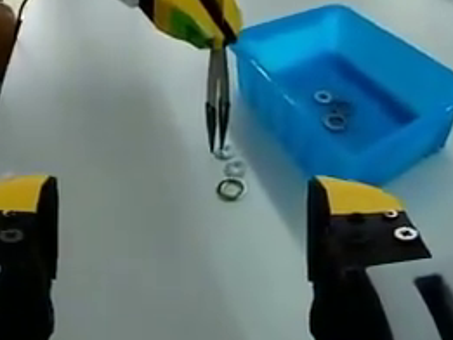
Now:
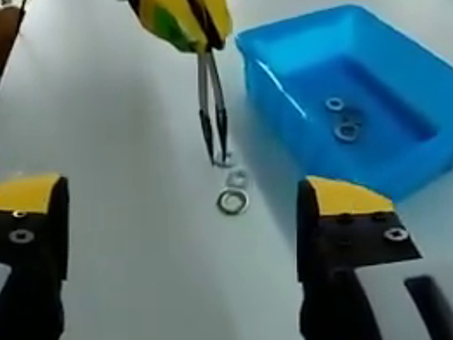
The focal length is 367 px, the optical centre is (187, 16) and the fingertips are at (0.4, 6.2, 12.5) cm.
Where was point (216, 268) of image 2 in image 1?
[216, 251]
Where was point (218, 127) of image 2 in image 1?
[220, 119]
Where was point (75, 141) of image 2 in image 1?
[76, 142]
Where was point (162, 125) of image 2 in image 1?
[162, 121]
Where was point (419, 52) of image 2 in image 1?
[401, 46]
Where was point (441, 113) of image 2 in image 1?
[423, 101]
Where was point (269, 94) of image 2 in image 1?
[261, 90]
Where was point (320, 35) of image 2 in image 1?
[306, 34]
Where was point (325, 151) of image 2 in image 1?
[316, 141]
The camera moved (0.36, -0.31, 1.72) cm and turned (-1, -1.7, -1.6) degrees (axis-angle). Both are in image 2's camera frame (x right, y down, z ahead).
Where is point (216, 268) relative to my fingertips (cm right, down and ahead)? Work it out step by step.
Match in image 1: (216, 251)
Lens distortion: too large to triangulate
Estimated depth ≈ 16.1 cm
Right of the camera ≈ 1.5 cm
Down from the camera ≈ 13.4 cm
Offset = (right, down, depth) - fingertips = (1.5, 13.4, 16.1) - (0.4, 6.2, 12.5) = (1.1, 7.2, 3.6) cm
If I closed now, would that point be between the fingertips? no
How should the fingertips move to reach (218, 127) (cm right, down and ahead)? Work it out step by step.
Match in image 1: (220, 119)
Lens distortion: small
Without the rotation = (220, 119) rotated by (1, 1.7, 1.6) degrees = (228, 113)
Parallax in y = 113 - 127 = -14 px
Pixels from centre = 113 - 16 = 97 px
Depth = (focal length * move down - pixels from centre * move ahead) / parallax = (367 * (-0.31) - 97 * 1.72) / (-14) = (-113.77 - 166.84) / (-14) = -280.61 / (-14) = 20.0 cm
Right of the camera ≈ 1.8 cm
Down from the camera ≈ 6.3 cm
Offset = (right, down, depth) - fingertips = (1.8, 6.3, 20.0) - (0.4, 6.2, 12.5) = (1.4, 0.1, 7.5) cm
If I closed now, would that point be between the fingertips? no
